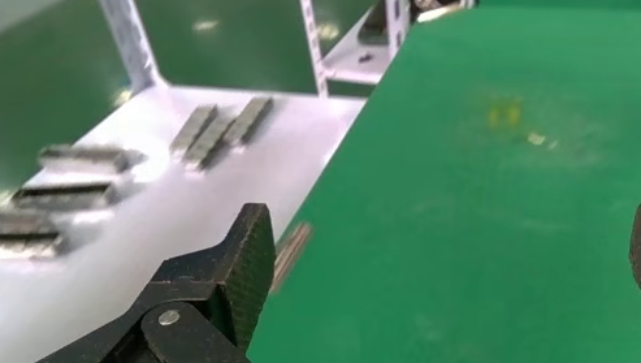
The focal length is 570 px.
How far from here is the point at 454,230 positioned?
19.03 inches

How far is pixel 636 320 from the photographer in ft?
1.24

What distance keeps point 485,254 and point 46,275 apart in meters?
0.54

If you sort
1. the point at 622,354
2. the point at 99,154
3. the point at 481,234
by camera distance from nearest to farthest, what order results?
the point at 622,354, the point at 481,234, the point at 99,154

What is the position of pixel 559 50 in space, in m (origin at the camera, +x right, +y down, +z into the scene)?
(0.314, -0.173, 0.705)

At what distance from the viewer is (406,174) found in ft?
1.82

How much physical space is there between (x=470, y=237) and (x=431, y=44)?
0.38 metres

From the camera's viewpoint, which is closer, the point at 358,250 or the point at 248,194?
the point at 358,250

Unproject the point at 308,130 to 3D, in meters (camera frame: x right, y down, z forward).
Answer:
(-0.015, -0.079, 0.893)

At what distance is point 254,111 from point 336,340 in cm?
57.6

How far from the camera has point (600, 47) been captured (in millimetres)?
697

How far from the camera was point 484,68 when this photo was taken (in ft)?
2.29

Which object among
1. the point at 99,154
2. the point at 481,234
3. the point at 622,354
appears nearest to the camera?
the point at 622,354

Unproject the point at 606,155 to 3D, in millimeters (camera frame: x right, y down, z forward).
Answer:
(284, -26, 528)

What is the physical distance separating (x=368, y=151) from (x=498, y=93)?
18.3 centimetres

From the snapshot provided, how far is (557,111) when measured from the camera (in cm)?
59.9

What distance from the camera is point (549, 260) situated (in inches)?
17.23

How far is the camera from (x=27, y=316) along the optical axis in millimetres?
686

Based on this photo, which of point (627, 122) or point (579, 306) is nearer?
point (579, 306)

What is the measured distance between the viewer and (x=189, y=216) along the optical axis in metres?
0.78

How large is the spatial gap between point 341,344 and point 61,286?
0.44 metres

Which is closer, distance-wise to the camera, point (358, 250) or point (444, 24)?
point (358, 250)

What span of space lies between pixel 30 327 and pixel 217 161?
1.030 ft
